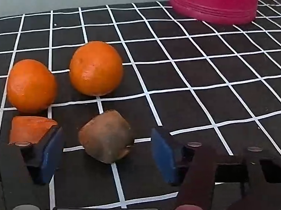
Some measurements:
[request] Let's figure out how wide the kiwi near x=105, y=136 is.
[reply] 3.0 cm
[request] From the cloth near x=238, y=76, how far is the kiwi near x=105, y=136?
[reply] 15.7 cm
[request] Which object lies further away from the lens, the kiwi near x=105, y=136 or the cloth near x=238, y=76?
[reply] the cloth
